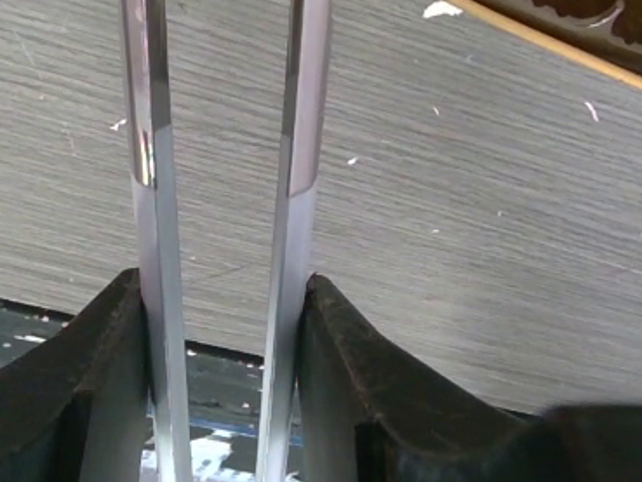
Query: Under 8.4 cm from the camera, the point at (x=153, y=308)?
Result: No.
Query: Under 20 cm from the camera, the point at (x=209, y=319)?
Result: No.
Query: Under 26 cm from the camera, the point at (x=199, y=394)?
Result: No.
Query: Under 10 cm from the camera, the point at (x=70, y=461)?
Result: Yes.
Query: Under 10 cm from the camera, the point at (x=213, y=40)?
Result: No.
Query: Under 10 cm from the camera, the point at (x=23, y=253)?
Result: No.
